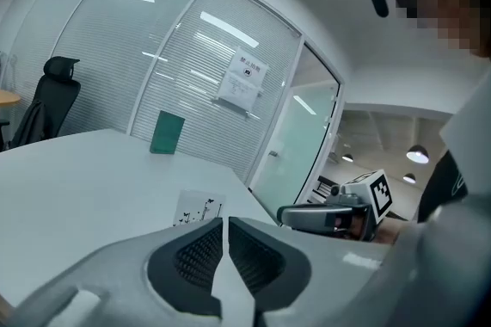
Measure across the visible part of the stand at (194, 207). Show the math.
True span ≈ 8.6 cm
Edge pixels: (176, 207), (221, 207)
Span in pixels = 221 − 176 = 45 px
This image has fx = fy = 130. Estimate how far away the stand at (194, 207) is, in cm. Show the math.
Distance from the camera = focal length × true span / span in pixels = 130 × 8.6 / 45 = 24.8 cm
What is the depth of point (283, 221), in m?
0.15
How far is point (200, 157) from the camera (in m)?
1.06
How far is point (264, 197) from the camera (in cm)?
222.0
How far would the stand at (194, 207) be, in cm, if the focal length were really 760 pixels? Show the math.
Distance from the camera = focal length × true span / span in pixels = 760 × 8.6 / 45 = 145.2 cm
